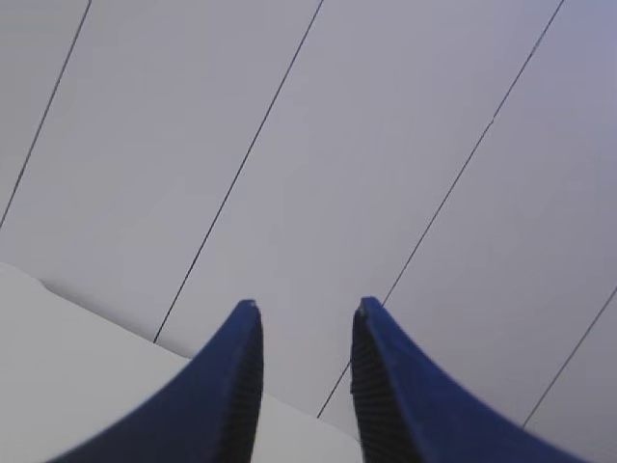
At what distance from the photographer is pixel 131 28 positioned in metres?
0.912

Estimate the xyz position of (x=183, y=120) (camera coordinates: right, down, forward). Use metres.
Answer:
(-0.251, -0.183, 0.939)

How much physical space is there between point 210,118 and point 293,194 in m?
0.221

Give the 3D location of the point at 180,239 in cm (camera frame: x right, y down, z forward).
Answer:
(-27.2, 5.7, 99.4)

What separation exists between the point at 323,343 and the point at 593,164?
63.9 centimetres

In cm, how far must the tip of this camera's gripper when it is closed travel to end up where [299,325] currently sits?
91.9

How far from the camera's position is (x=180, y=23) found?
35.51 inches

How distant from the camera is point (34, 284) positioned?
101.6 centimetres

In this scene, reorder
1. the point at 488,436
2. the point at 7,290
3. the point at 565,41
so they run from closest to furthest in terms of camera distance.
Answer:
the point at 488,436
the point at 565,41
the point at 7,290

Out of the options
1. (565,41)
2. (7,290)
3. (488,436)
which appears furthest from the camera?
(7,290)

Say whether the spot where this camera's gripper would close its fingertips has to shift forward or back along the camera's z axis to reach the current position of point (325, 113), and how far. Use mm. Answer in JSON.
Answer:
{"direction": "forward", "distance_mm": 791}

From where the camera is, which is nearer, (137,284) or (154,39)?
(154,39)

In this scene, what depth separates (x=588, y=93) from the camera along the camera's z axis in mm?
874

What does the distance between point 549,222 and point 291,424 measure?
665 mm

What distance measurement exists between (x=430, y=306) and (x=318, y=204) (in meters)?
0.314

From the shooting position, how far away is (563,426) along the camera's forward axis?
1.014 metres

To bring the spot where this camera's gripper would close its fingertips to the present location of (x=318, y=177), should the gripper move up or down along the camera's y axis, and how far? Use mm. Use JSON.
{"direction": "up", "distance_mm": 96}

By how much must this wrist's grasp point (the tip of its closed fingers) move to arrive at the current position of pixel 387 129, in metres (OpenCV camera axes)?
(0.148, -0.185, 0.789)

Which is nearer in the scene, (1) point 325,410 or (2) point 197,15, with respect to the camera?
(2) point 197,15

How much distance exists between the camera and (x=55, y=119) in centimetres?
96.2

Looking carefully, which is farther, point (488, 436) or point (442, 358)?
point (442, 358)

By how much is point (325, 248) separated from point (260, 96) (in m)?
0.328

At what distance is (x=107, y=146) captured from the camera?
0.964 metres

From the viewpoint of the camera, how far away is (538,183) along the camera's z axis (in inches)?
35.95

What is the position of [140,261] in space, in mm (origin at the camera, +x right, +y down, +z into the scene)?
(-362, 105, 1011)

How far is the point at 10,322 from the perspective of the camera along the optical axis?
34.38 inches

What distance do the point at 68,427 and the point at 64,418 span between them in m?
0.020
